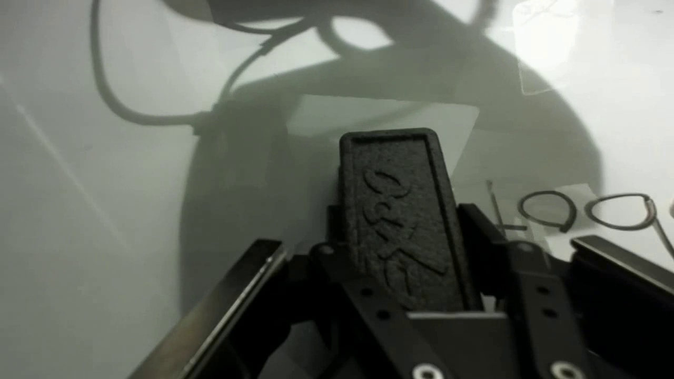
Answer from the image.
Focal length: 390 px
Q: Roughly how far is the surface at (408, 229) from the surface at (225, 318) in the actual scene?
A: ~8.7 centimeters
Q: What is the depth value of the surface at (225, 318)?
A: ~9.1 centimeters
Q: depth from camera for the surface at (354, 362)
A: ~8.1 centimeters
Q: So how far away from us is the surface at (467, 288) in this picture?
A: ~13.9 centimeters
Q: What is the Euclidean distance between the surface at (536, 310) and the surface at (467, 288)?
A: ~5.1 centimeters
